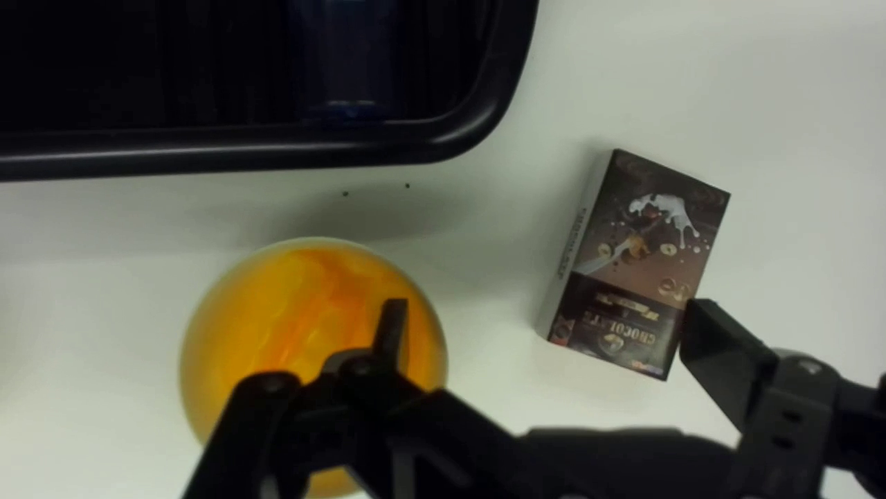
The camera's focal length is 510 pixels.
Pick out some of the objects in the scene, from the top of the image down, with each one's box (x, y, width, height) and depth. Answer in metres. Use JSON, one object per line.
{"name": "black tray", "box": [0, 0, 538, 181], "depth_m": 0.179}
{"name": "brown chocolate box", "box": [538, 150, 192, 230], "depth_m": 0.193}

